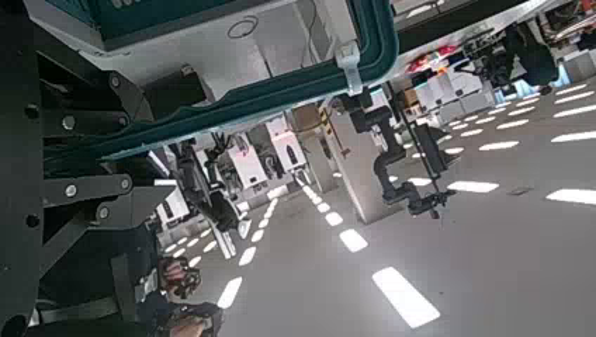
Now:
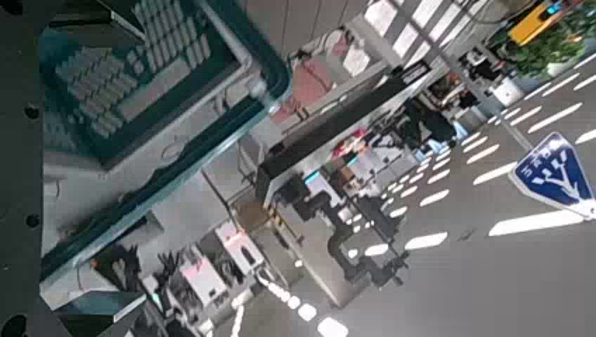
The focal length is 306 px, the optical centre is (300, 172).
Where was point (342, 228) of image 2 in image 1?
[394, 149]
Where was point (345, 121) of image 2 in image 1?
[435, 30]
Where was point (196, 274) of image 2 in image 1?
[241, 159]
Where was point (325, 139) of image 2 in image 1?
[405, 48]
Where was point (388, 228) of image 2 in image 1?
[438, 163]
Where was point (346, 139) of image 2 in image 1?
[429, 53]
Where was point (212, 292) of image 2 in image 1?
[253, 179]
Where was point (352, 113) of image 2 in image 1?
[447, 21]
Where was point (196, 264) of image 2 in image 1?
[243, 150]
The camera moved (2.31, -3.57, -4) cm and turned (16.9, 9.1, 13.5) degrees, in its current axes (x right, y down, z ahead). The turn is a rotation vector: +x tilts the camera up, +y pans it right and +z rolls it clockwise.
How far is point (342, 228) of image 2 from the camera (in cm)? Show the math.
Same point in image 1: (394, 149)
Lens distortion: small
Without the rotation = (394, 149) rotated by (-16.9, -9.1, -13.5) degrees = (347, 223)
Parallax in x = 347 - 342 = 5 px, too small to triangulate
Depth by eye ≈ 178.1 cm
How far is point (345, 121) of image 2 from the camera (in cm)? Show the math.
Same point in image 1: (435, 30)
Lens distortion: small
Without the rotation = (435, 30) rotated by (-16.9, -9.1, -13.5) degrees = (350, 114)
Parallax in y = 114 - 121 = -7 px, too small to triangulate
Depth by eye ≈ 163.1 cm
